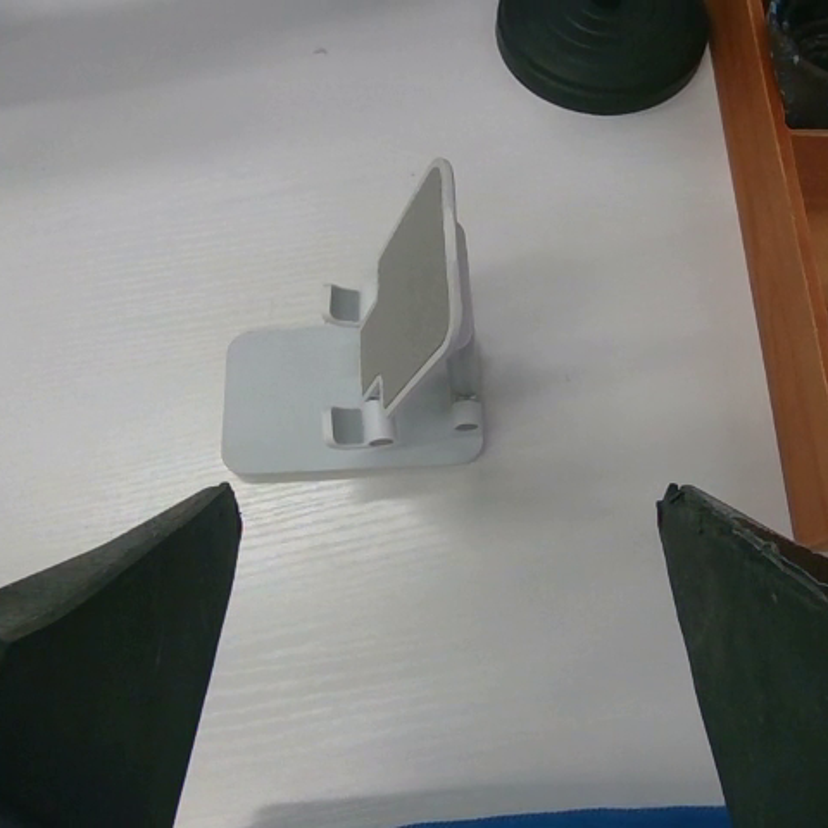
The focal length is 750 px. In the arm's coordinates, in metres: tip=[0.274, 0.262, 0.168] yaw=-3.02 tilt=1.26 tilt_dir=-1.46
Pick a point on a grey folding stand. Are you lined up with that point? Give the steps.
Grey folding stand: at (376, 426)
Spot straight below the gripper: (440, 602)
Offset right in the picture ≈ -0.024 m
Offset up in the picture ≈ 0.057 m
Picture right, in the arm's axes = (cos(yaw), sin(yaw)) = (cos(-3.02), sin(-3.02)) = (-0.993, -0.121)
Picture up, in the arm's axes = (-sin(yaw), cos(yaw)) = (0.121, -0.993)
Move = offset right * picture right + offset up * picture up = -0.024 * (-0.993, -0.121) + 0.057 * (0.121, -0.993) = (0.031, -0.054) m
New position = tip + move = (0.274, 0.262) + (0.031, -0.054) = (0.305, 0.208) m
Length of the move = sqrt(0.031^2 + (-0.054)^2) = 0.062 m
Lined up (within 0.02 m)? 0.062 >= 0.02, so no
